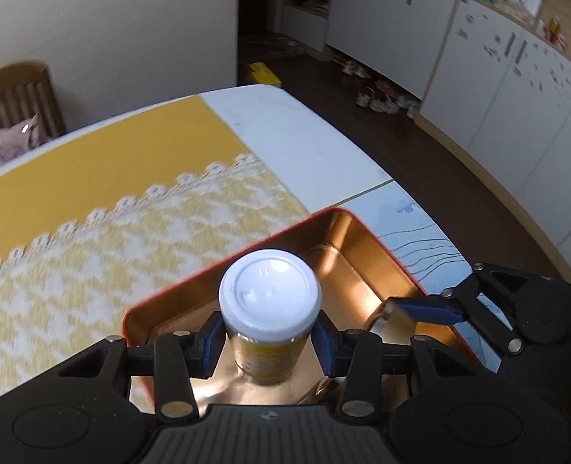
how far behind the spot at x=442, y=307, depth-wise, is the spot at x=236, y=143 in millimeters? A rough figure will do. around 200 mm
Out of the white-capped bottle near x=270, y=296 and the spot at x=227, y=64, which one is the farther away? the spot at x=227, y=64
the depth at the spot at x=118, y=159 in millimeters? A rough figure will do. around 332 mm
